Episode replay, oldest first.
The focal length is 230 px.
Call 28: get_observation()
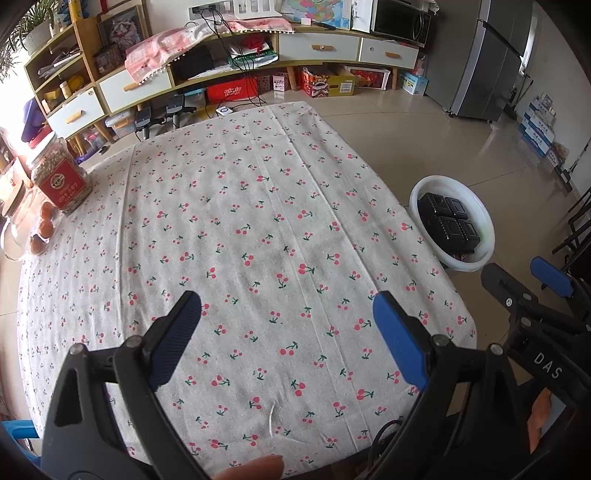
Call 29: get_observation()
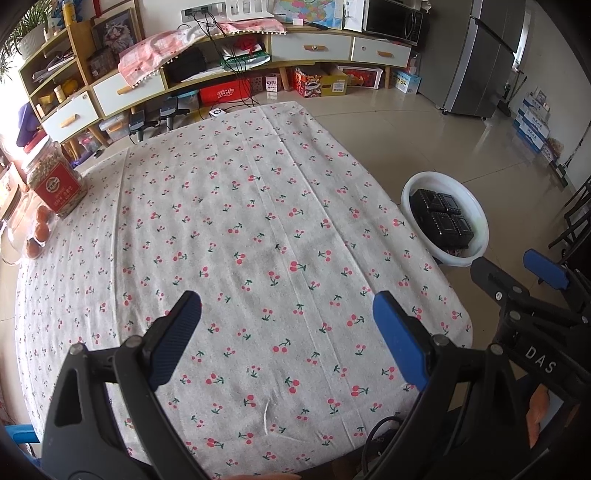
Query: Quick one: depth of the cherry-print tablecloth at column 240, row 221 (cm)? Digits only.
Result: 28.8
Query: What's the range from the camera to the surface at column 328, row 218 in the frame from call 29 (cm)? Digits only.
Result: 28.6
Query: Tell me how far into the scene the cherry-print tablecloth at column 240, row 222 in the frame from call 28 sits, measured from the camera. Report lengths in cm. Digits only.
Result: 28.7
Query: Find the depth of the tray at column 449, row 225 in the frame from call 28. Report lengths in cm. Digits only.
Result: 29.8
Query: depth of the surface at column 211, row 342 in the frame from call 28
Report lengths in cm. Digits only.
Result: 20.8
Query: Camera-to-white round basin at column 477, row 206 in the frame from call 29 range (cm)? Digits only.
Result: 31.8
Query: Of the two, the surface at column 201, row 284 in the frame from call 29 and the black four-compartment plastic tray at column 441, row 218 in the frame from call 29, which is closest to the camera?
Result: surface at column 201, row 284 in the frame from call 29
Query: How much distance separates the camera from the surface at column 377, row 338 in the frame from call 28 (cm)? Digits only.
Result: 20.6
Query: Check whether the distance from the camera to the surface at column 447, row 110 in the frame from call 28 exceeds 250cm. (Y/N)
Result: N.
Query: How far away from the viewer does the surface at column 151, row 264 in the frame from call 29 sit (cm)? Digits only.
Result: 25.4
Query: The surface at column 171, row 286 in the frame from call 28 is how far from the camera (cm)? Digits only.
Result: 24.0
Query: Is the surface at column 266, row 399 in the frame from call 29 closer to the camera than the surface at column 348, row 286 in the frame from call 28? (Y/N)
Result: Y.
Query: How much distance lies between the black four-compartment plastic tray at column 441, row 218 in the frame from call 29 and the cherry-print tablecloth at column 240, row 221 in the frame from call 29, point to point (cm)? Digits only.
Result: 31.3
